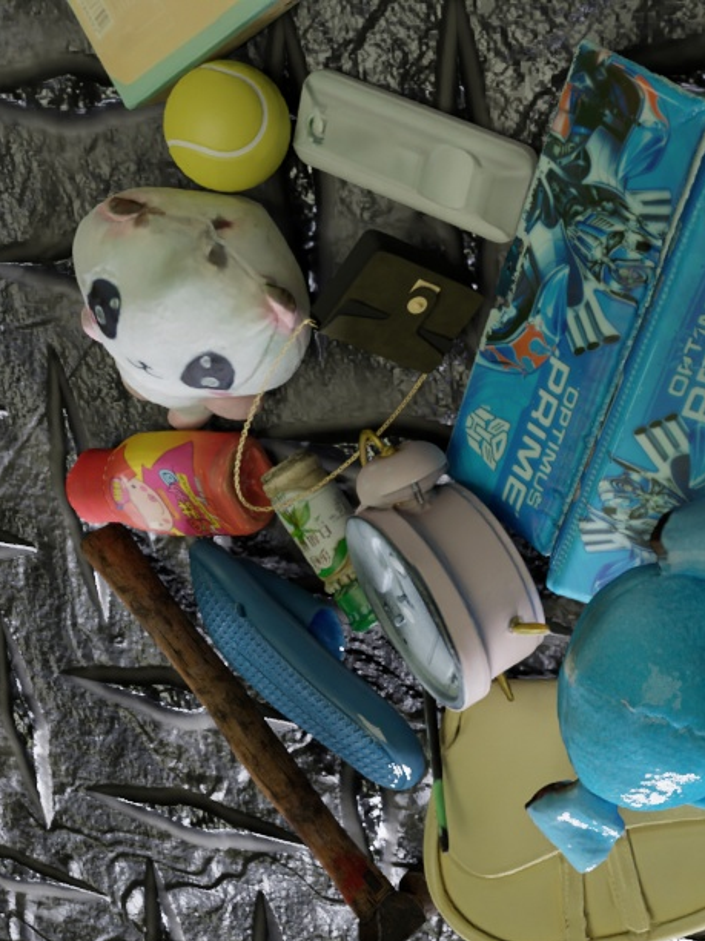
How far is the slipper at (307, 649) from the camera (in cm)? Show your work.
Opposite edges: (188, 552), (426, 769)
Real size across the line of sight ≈ 19.2 cm
Size in the image = sqrt((426 - 188)^2 + (769 - 552)^2) = 322 px
Focal length ≈ 1410 px
Distance = focal length * real size / size in the image = 1410 * 19.2 / 322 = 84.1 cm
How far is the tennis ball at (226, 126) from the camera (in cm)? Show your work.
Opposite edges: (226, 59), (227, 193)
Real size across the line of sight ≈ 6.9 cm
Size in the image = sqrt((227 - 226)^2 + (193 - 59)^2) = 134 px
Distance = focal length * real size / size in the image = 1410 * 6.9 / 134 = 72.6 cm
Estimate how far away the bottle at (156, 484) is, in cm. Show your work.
Opposite edges: (65, 484), (262, 484)
Real size across the line of sight ≈ 12.0 cm
Size in the image = 262 - 65 = 197 px
Distance = focal length * real size / size in the image = 1410 * 12.0 / 197 = 85.9 cm
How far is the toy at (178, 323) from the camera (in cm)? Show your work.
Opposite edges: (182, 188), (182, 429)
Real size across the line of sight ≈ 13.4 cm
Size in the image = 429 - 188 = 241 px
Distance = focal length * real size / size in the image = 1410 * 13.4 / 241 = 78.4 cm
